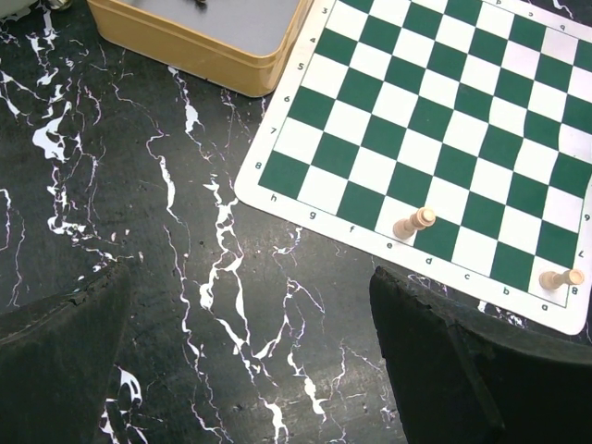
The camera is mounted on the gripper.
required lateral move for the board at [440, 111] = Right.
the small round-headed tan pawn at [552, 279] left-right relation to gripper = Right.
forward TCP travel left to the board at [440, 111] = 0.253 metres.
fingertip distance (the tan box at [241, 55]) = 0.234 metres.
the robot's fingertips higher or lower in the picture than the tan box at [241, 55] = Lower.
